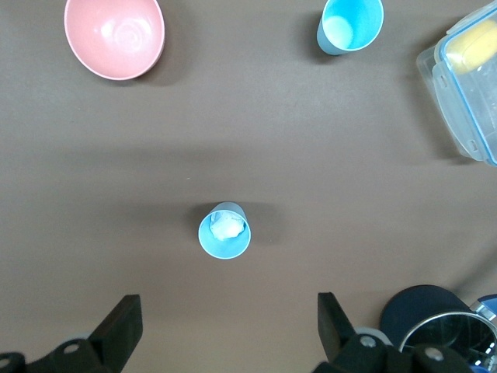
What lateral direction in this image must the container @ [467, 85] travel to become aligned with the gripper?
Left
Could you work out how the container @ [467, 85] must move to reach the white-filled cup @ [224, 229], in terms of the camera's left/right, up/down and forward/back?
Left by 13.2 inches, down by 8.1 inches, forward by 3.4 inches
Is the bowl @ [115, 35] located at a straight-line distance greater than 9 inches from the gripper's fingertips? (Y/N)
Y
